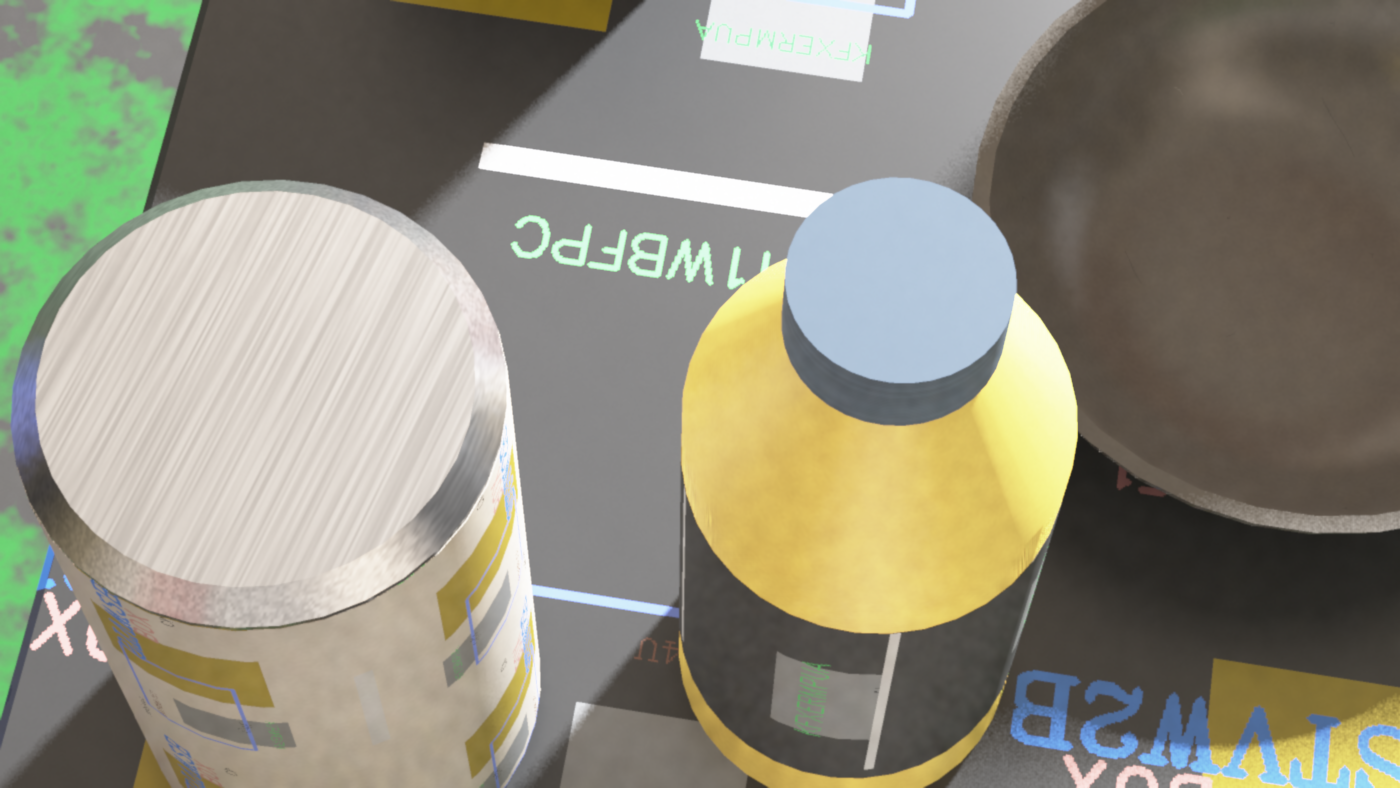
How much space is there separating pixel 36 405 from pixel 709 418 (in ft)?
0.301

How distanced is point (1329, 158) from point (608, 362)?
0.453 ft

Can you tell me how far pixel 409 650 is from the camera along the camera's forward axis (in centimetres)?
40.3

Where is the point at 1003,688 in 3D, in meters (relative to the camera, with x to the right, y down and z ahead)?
(0.051, 0.050, 0.496)

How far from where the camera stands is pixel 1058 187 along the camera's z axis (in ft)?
1.738

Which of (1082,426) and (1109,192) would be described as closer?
(1082,426)

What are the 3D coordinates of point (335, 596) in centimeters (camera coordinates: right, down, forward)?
(-4.7, 2.6, 37.9)

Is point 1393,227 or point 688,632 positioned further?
point 1393,227

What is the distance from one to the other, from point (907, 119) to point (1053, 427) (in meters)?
0.150

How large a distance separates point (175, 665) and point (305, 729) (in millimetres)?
26

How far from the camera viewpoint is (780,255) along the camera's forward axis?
536 millimetres

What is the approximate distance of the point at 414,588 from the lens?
1.268 ft

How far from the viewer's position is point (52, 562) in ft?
1.669

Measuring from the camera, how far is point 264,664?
1.281 feet

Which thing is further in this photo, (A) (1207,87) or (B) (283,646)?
(A) (1207,87)

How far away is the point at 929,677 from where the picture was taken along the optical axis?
0.439 meters

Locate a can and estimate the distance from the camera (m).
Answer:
(288, 492), 0.382 m

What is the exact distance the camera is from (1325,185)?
21.20 inches
